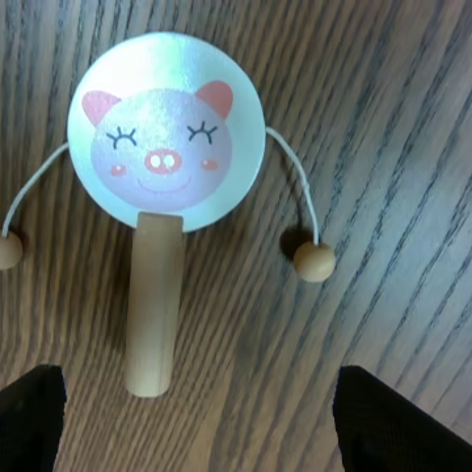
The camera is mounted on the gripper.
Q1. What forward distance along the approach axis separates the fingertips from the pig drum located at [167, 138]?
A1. About 3.7 cm.

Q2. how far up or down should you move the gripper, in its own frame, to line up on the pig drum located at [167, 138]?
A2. 4.8 cm up.

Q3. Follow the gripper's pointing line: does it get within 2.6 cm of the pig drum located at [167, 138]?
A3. no

